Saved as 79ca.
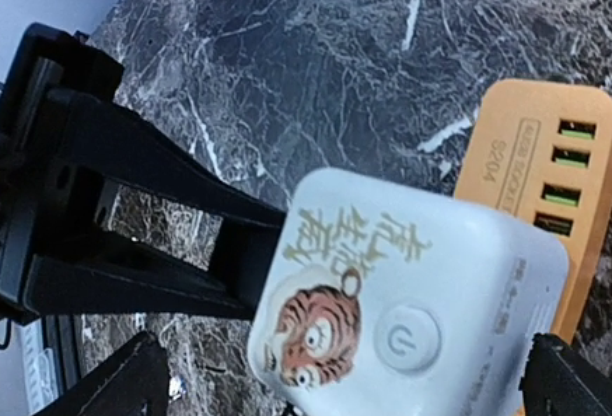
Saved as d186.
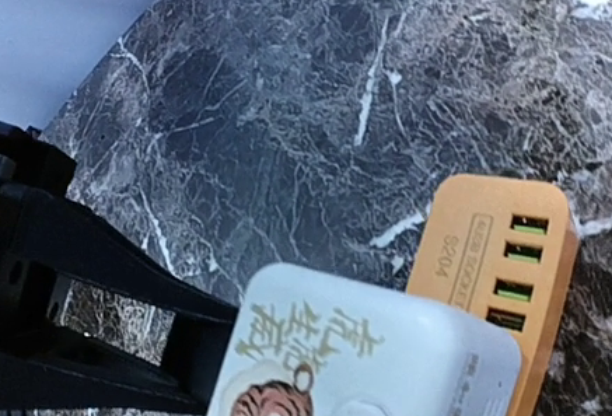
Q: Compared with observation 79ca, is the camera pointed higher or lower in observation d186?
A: higher
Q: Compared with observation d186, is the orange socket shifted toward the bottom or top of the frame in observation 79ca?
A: top
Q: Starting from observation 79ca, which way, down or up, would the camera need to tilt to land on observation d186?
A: up
